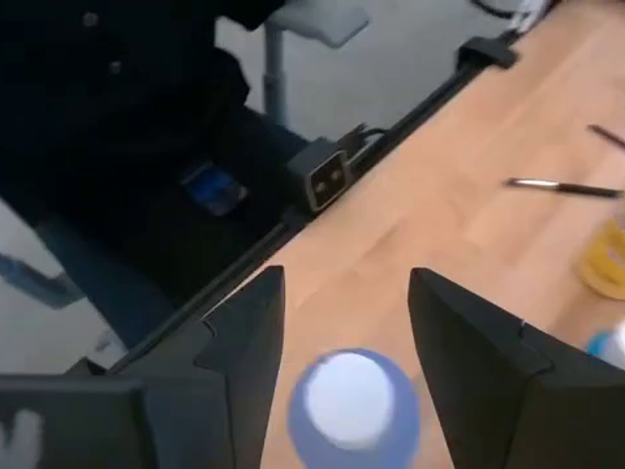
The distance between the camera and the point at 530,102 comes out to 0.409m.
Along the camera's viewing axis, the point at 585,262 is 0.296m out.
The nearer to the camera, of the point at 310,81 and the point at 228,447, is the point at 228,447.
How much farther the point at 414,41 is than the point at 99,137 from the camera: 1.162m.
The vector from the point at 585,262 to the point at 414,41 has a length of 1.677m.
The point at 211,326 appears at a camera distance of 0.072m.
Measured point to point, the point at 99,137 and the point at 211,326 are 0.597m apart.
